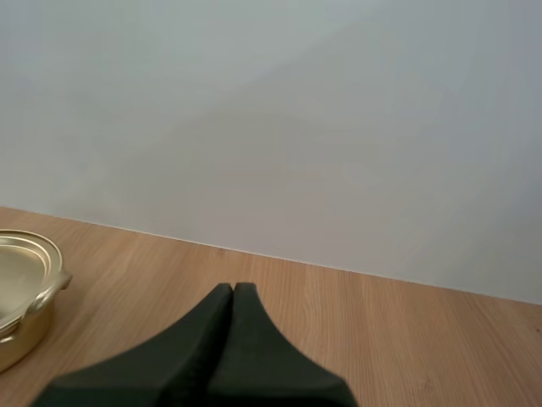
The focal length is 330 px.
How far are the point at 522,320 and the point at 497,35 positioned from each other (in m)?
0.376

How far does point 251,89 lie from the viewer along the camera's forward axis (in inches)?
15.26

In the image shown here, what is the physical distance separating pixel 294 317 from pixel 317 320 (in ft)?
0.095

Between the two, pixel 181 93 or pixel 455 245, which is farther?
pixel 455 245

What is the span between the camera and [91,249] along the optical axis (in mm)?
472

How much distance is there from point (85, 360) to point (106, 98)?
30.7cm

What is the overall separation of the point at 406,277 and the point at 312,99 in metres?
0.302

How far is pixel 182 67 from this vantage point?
0.385 m

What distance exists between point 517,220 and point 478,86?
193mm

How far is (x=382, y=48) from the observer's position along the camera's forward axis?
35.1cm

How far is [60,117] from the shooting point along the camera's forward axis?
0.436 m

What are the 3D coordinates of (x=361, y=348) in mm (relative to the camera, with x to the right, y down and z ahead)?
(104, 167, 386)

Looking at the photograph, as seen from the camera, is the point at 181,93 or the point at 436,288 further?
the point at 436,288

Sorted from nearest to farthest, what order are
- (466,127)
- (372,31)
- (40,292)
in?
(40,292) < (372,31) < (466,127)

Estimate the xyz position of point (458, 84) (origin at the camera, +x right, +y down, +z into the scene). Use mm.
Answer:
(205, -135, 359)

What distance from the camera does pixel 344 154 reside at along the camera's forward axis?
0.414m

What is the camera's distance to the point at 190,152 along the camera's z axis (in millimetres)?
437

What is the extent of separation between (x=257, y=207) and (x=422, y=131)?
0.233m

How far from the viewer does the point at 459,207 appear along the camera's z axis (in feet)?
1.408

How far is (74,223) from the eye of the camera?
51.8cm

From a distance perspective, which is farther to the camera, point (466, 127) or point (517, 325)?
point (517, 325)

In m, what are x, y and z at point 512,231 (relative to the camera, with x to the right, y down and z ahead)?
(0.322, 0.032, 0.436)

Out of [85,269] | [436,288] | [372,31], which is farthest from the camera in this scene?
[436,288]
